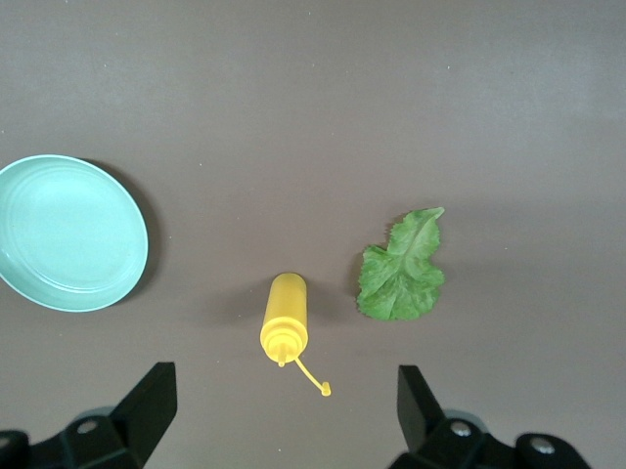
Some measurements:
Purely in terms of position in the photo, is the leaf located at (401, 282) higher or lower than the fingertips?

higher

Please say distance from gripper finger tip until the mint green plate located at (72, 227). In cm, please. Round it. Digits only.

43

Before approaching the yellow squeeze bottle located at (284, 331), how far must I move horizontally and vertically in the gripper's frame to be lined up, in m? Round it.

left 0.02 / down 0.06

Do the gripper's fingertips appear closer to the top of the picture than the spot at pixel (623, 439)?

yes

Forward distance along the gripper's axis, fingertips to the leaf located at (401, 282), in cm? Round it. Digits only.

34

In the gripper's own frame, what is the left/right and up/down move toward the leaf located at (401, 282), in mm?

right 128 / down 42

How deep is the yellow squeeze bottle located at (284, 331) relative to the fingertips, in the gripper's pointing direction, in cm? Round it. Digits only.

20

